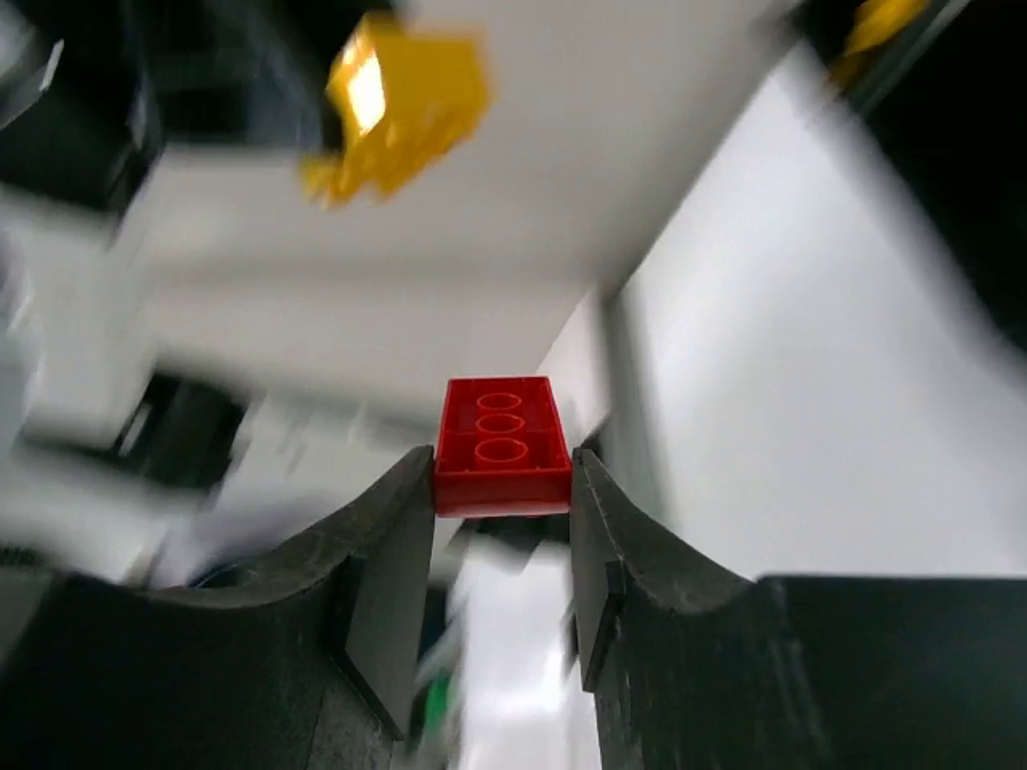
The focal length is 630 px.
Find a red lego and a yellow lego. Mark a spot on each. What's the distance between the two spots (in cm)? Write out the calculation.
Red lego: pixel (501, 453), depth ≈ 15.7 cm
Yellow lego: pixel (408, 95), depth ≈ 15.3 cm
Offset across the image ≈ 9.1 cm
Depth offset = 15.7 - 15.3 = 0.4 cm
Distance = sqrt(offset across the image^2 + depth offset^2) = sqrt(9.1^2 + 0.4^2) = 9.1 cm
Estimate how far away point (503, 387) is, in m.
0.189
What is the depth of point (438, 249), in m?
0.709
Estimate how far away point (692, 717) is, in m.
0.049
